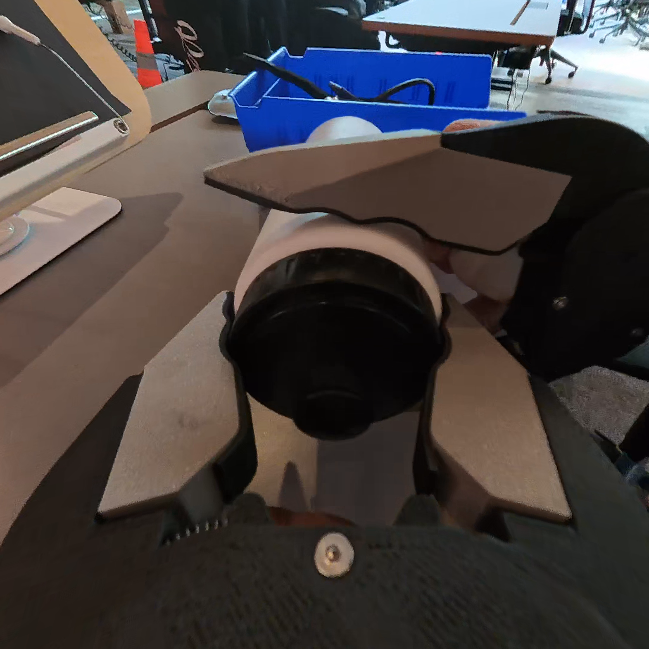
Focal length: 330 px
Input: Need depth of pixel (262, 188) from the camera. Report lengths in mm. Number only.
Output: 92
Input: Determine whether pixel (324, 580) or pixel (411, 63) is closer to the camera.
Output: pixel (324, 580)
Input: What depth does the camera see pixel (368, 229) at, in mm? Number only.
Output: 100
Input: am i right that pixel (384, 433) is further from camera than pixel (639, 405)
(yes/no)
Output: No.
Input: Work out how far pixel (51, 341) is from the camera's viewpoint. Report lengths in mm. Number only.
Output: 264
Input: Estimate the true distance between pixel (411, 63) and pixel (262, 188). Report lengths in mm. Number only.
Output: 478
